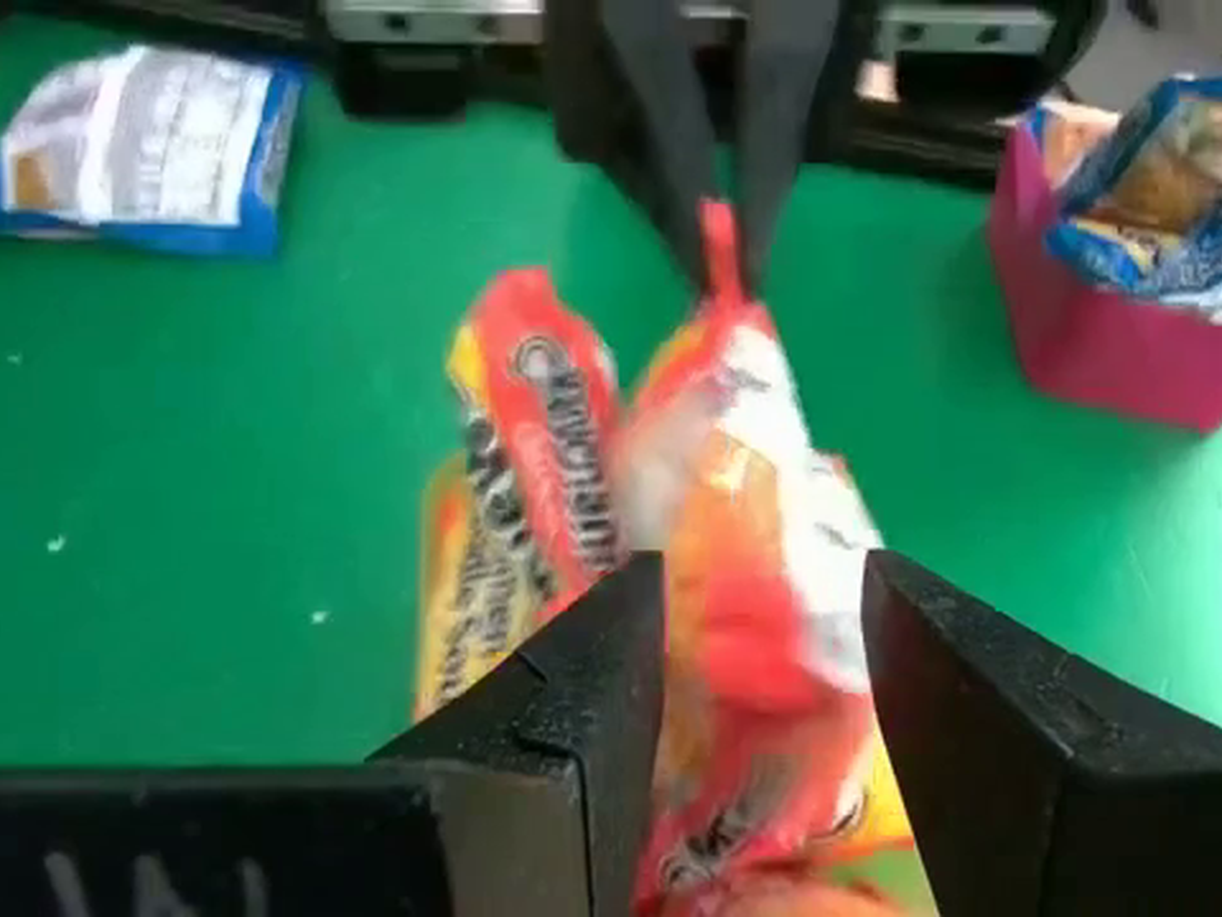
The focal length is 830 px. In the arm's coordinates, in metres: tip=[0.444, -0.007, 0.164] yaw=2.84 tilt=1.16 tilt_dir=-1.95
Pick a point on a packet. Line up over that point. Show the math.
Packet: pixel (737, 447)
Where the gripper would land: (785, 592)
Offset right in the picture ~ -0.008 m
Offset up in the picture ~ 0.019 m
Picture right, in the arm's axes = (cos(yaw), sin(yaw)) = (cos(2.84), sin(2.84)) = (-0.955, 0.297)
Picture up, in the arm's axes = (-sin(yaw), cos(yaw)) = (-0.297, -0.955)
Move = offset right * picture right + offset up * picture up = -0.008 * (-0.955, 0.297) + 0.019 * (-0.297, -0.955) = (0.002, -0.021) m
Goal = tip + move = (0.444, -0.007) + (0.002, -0.021) = (0.446, -0.028) m
Length of the move = sqrt(0.002**2 + (-0.021)**2) = 0.021 m
Lined up before the move (within 0.02 m)? 0.021 >= 0.02, so no
